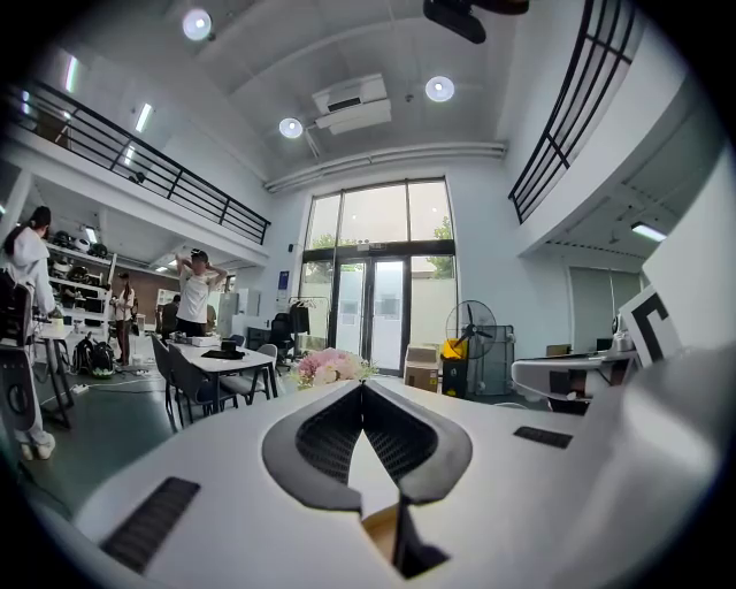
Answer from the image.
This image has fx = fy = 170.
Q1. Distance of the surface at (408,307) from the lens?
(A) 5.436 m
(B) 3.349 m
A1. B

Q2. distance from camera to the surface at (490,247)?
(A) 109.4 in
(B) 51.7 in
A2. A

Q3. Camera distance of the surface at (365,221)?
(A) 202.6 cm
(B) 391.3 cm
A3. B

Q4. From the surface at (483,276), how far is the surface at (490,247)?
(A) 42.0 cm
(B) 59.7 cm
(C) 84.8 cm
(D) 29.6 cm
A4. B

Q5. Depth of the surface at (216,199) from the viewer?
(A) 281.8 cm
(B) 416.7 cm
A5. A

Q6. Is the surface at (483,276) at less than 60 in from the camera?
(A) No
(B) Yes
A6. A

